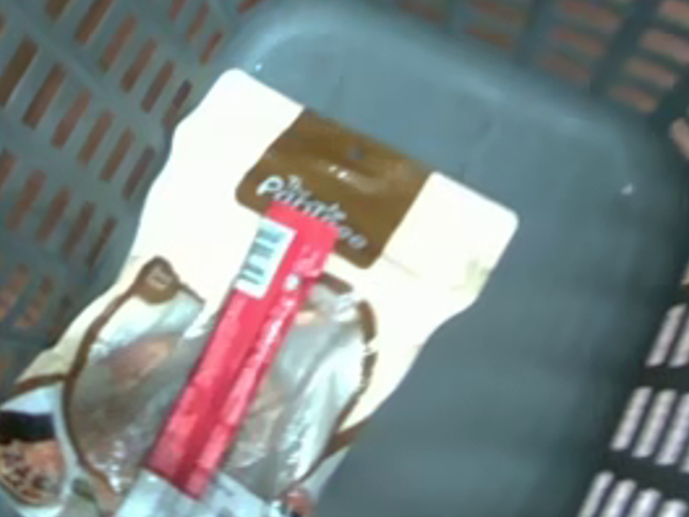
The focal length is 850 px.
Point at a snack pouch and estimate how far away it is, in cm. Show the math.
Pixel: (170, 429)
Edge pixels: (115, 285), (355, 433)
Size in pixels = √((355 − 115)² + (433 − 285)²) = 282 px
Actual size ≈ 12.8 cm
Distance from the camera = focal length × actual size ÷ size in pixels = 850 × 12.8 ÷ 282 = 38.6 cm
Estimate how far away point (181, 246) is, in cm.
39.0
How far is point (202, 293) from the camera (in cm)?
38.0
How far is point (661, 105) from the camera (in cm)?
35.3
